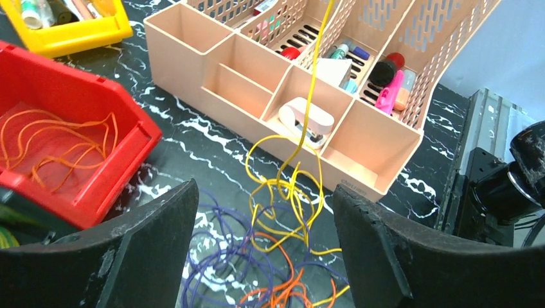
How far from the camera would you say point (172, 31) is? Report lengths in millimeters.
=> 350 millimeters
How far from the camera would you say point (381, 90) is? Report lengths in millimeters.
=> 467 millimeters
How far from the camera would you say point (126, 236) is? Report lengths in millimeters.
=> 79 millimeters
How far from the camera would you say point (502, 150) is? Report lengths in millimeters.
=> 462 millimeters
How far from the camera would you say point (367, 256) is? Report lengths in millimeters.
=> 99 millimeters
